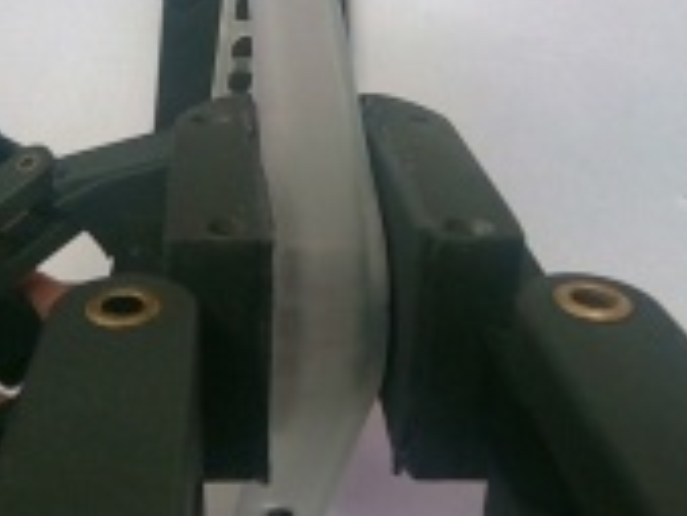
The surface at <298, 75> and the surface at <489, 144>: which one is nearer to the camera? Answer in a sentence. The surface at <298, 75> is closer to the camera.
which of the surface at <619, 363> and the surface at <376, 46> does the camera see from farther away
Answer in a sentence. It would be the surface at <376, 46>.
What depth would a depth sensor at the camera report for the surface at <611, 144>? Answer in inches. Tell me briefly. Close to 8.6 inches.
